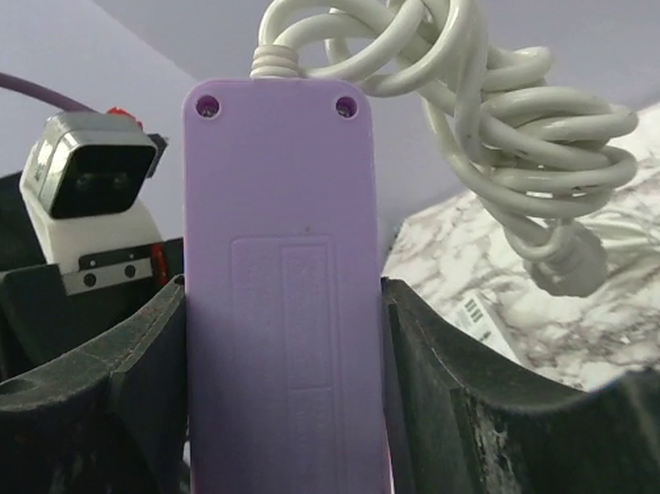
Depth ordering question: point 242,5 in front of point 131,239 relative to the camera? Return a boolean. Answer: False
From the viewpoint of this shot, is point 146,368 under 4 centimeters away? Return a boolean. Answer: False
Estimate depth: point 110,193. I need it in centimeters. Leave out the unit. Answer: 22.3
Based on this photo, what's the distance between point 110,193 and point 324,244? I need it in centimeters. Leave out the unit. Answer: 13.5
i need the depth for point 555,50
I need it in centimeters. Leave out the unit. Answer: 59.8
How far is point 146,368 to point 555,50? I need it in centimeters. Leave out the unit. Answer: 63.8
dist point 242,5 to point 131,239? I need it in centimeters. Leave out the unit. Answer: 59.5
Ranking point 152,211 and point 324,244 by distance from the camera, which comes out farther? Answer: point 152,211
